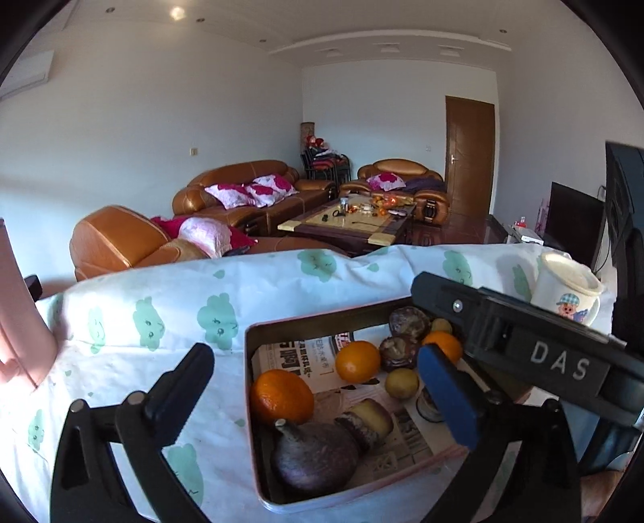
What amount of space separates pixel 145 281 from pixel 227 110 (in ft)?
10.74

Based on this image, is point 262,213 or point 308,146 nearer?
point 262,213

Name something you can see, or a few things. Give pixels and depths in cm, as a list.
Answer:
- metal tray (322, 319): 21.9 cm

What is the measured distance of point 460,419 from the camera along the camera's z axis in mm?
62

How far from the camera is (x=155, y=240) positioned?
0.96m

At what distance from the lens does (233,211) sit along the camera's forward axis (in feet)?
6.74

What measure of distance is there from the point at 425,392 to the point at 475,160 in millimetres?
4569

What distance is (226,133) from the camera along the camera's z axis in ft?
8.71

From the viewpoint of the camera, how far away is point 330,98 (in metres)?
3.69

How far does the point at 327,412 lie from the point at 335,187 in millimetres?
3742

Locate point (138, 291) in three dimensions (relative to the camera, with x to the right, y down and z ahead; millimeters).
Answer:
(-212, 19, 241)

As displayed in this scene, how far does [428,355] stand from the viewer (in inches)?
3.70

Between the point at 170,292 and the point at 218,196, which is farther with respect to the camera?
the point at 218,196

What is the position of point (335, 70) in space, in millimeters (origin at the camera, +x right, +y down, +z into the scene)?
(384, -3785, 3368)

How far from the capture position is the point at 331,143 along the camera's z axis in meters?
4.08

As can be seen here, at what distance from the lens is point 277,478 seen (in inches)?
3.96

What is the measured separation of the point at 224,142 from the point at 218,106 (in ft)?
1.71
